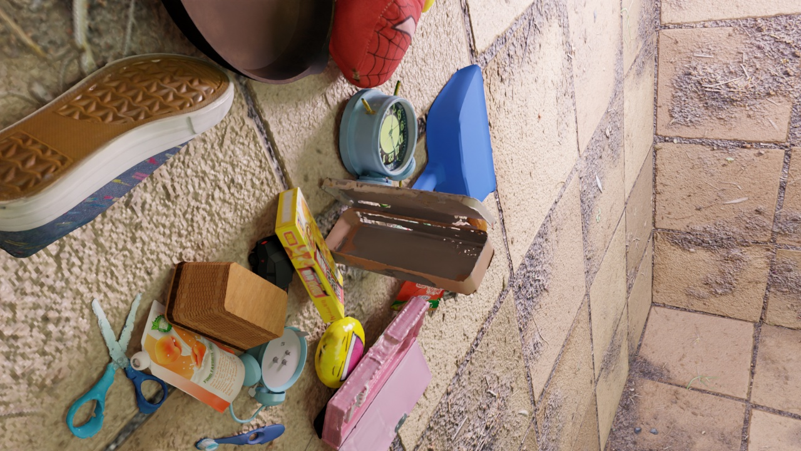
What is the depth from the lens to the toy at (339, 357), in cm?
75.8
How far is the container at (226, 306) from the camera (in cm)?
56.6
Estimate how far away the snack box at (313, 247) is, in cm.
66.8
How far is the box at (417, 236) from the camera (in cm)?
68.0
